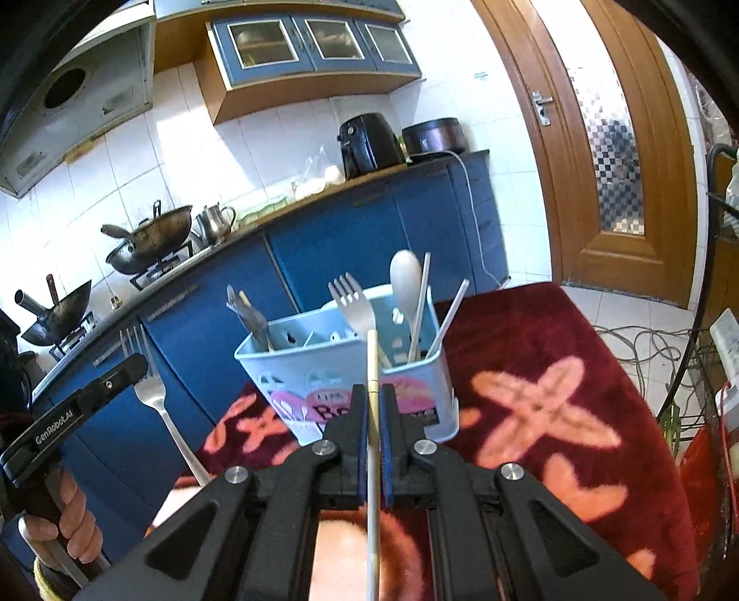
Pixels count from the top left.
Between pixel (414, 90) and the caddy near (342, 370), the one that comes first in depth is the caddy near (342, 370).
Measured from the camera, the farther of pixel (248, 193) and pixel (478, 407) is pixel (248, 193).
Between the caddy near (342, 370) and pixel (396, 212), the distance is 82.9 centimetres.
